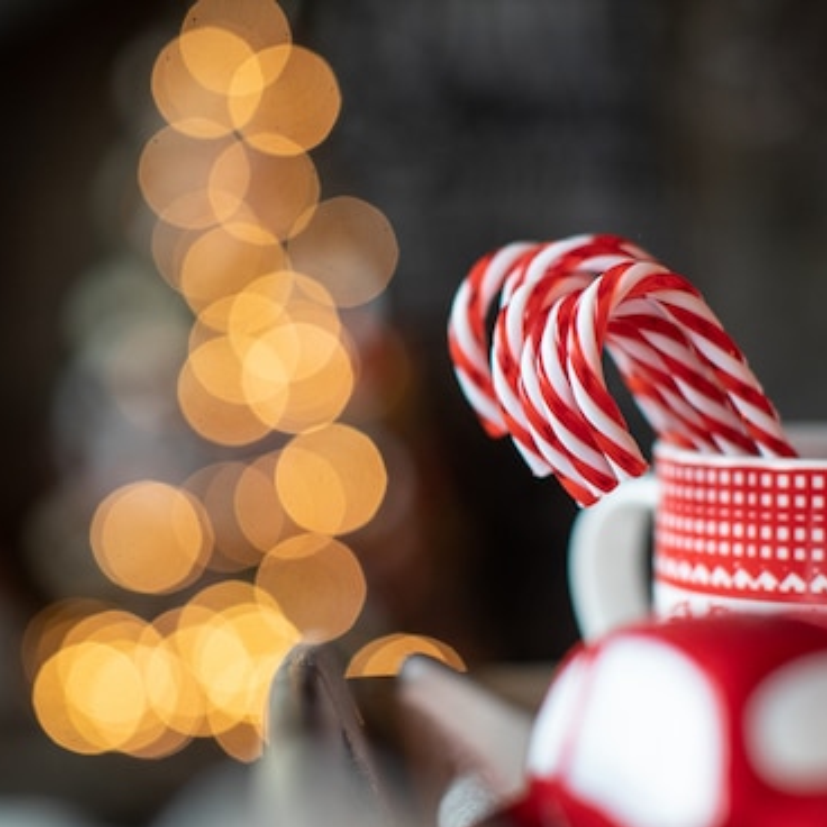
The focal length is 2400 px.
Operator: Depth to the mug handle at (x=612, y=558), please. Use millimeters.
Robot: Approximately 604 millimetres.
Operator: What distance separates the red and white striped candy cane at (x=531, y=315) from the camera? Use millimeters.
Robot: 531 millimetres, roughly.
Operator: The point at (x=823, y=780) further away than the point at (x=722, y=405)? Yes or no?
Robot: no
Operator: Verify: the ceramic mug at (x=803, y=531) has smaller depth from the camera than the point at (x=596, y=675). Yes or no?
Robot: no
